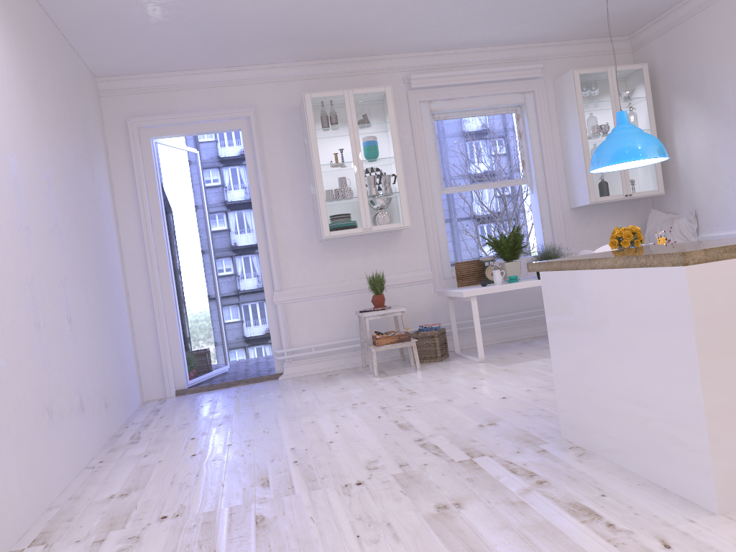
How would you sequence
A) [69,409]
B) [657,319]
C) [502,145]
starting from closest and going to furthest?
[657,319] → [69,409] → [502,145]

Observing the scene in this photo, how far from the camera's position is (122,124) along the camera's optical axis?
577 cm

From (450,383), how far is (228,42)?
330 centimetres

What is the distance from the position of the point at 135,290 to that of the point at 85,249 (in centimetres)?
137

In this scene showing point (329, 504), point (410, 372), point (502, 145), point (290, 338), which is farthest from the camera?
point (502, 145)

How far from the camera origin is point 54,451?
3244 mm

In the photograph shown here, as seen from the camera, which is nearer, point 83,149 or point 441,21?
point 83,149

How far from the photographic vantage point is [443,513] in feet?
7.66

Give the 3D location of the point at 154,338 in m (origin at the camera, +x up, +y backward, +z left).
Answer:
(-0.57, -5.80, 1.95)

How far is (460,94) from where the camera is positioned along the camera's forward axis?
6.36 meters

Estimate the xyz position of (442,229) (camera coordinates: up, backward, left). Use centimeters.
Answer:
(46, -635, -74)

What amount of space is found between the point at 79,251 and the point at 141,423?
1.38 meters

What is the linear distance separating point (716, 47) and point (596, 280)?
4.21m

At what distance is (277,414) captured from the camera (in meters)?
4.45

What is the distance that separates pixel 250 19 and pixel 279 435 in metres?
3.13

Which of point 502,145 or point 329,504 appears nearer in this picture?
point 329,504

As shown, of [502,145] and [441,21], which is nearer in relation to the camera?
[441,21]

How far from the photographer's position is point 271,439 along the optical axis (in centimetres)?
377

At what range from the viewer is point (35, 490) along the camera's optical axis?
9.59 ft

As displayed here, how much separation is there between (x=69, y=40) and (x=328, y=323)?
126 inches

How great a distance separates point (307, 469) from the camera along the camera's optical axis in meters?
3.09

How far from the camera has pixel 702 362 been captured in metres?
2.02

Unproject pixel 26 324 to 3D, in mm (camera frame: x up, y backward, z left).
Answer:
(-236, -3105, 1665)
